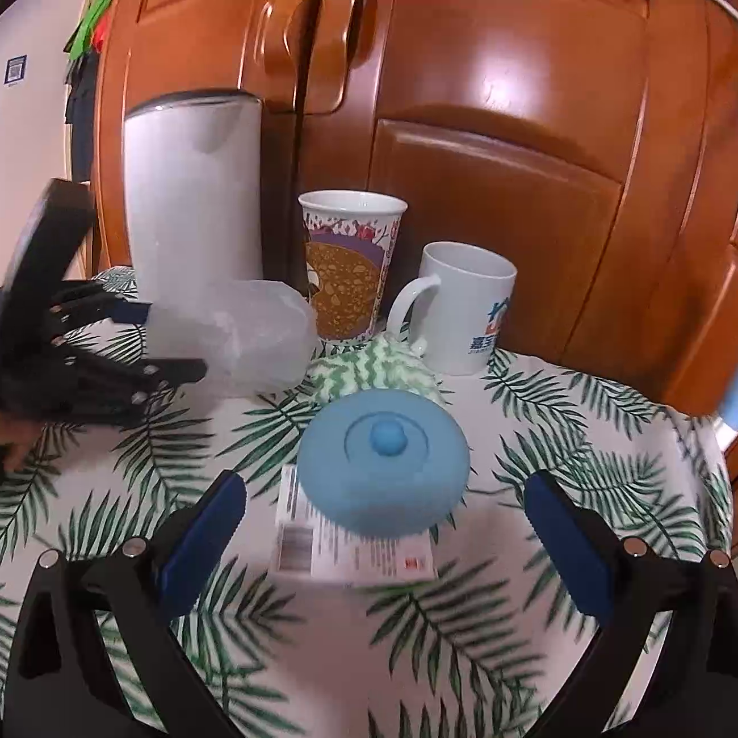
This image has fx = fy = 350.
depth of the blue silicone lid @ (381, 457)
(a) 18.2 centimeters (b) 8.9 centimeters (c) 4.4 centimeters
a
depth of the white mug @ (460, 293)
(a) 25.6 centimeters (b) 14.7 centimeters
a
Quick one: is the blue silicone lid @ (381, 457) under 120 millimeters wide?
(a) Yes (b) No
a
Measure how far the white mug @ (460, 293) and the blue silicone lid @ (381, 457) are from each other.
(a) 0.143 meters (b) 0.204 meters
a
